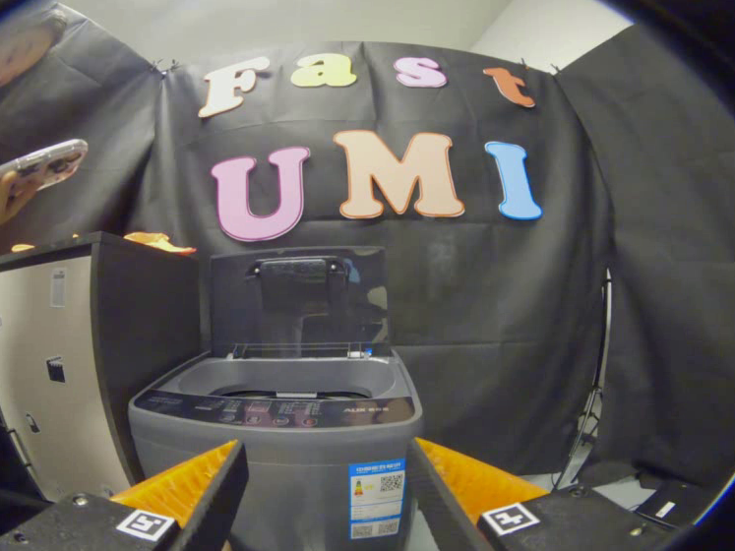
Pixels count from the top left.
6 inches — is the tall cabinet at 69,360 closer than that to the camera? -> no
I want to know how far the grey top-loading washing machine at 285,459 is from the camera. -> 9.2 inches
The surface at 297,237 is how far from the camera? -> 34.5 inches
